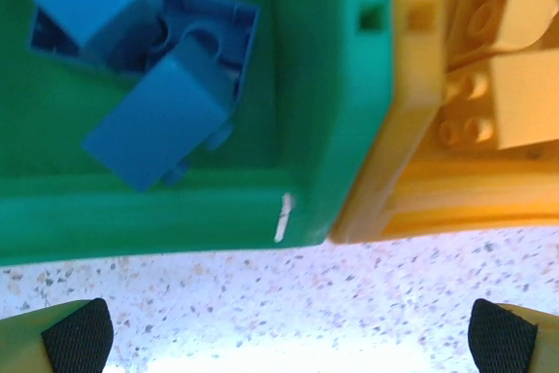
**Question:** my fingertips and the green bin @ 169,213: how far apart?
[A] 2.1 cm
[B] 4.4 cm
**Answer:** B

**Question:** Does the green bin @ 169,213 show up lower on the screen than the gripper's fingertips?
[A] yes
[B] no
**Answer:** B

